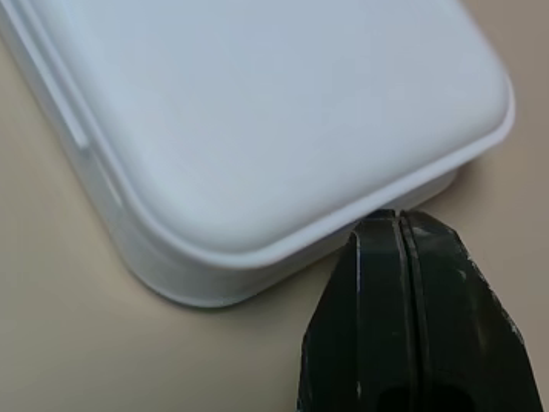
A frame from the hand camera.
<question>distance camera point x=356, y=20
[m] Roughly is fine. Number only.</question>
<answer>0.12</answer>
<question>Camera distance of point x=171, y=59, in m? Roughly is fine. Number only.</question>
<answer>0.10</answer>
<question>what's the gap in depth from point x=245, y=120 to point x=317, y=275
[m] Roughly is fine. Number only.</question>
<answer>0.02</answer>
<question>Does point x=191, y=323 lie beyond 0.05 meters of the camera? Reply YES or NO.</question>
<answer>YES</answer>
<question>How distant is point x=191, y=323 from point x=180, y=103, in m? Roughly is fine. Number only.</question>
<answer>0.04</answer>
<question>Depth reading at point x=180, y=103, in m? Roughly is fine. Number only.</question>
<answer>0.10</answer>
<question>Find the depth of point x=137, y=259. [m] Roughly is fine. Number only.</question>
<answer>0.11</answer>
